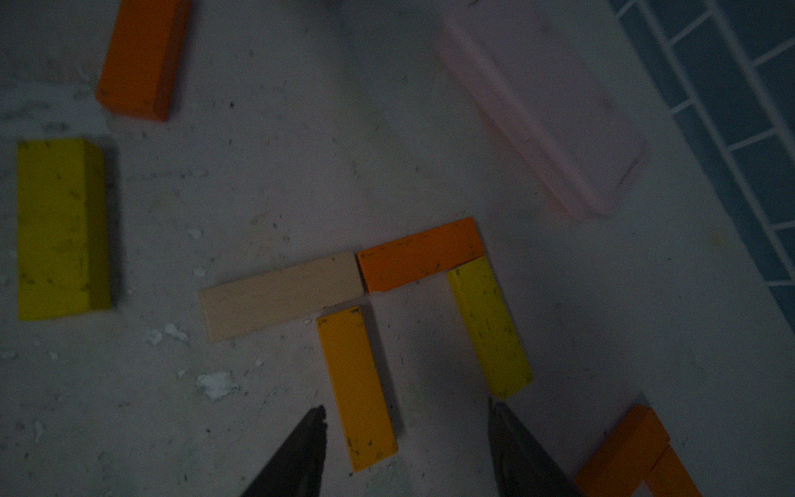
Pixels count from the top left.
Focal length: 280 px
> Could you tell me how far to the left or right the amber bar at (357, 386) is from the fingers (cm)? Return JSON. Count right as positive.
{"right_cm": -2.8}
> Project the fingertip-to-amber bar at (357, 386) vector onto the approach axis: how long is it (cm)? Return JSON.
{"value_cm": 5.8}
